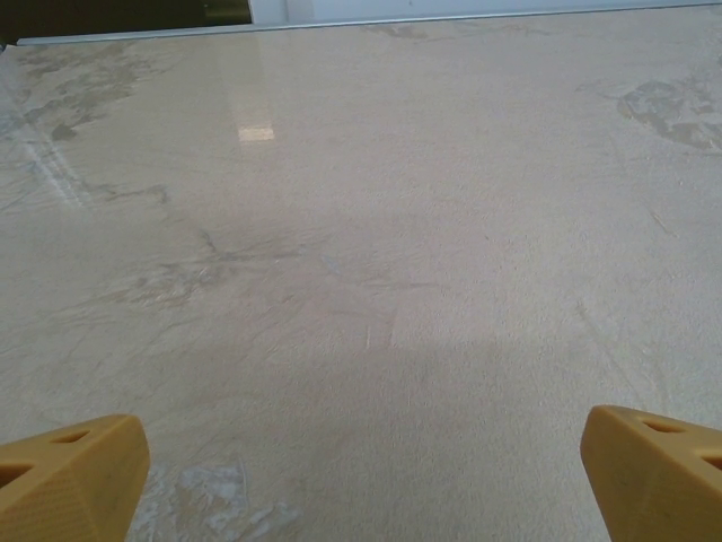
pixel (159, 38) vs pixel (184, 316) closest ... pixel (184, 316)
measured distance pixel (56, 87) to pixel (394, 289) ... 30.3cm
d_depth(pixel (362, 281), pixel (702, 459)) ... 13.2cm
depth of pixel (495, 462) ... 15.1cm
pixel (394, 289) depth estimate ... 19.7cm
range to pixel (56, 87) ... 32.0cm
